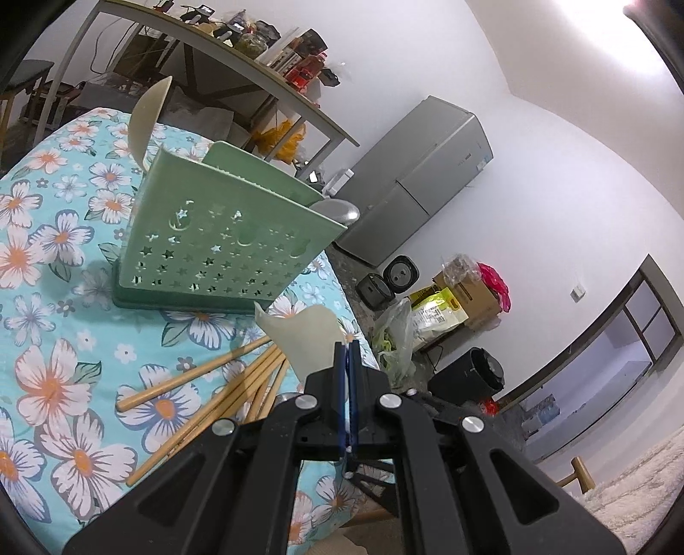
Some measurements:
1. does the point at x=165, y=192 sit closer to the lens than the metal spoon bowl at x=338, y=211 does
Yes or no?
yes
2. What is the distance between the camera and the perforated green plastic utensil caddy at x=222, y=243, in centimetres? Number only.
18.6
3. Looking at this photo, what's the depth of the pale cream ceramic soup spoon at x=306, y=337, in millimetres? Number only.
165
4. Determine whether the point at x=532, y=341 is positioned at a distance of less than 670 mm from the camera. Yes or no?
no
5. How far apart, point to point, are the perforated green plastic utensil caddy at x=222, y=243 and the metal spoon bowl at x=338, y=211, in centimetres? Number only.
12.1
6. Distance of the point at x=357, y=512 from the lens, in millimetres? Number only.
200
